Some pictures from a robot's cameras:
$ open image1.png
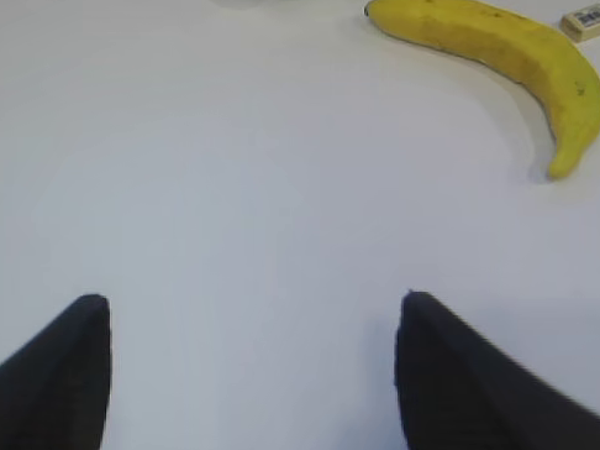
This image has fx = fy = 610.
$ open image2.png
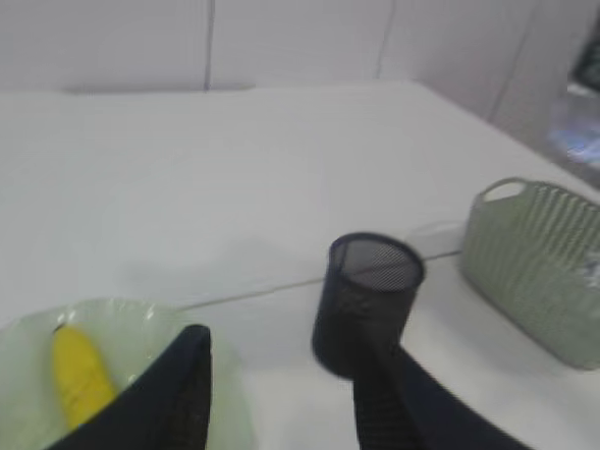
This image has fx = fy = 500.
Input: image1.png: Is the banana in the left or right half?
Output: right
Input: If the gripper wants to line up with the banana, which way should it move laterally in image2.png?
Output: left
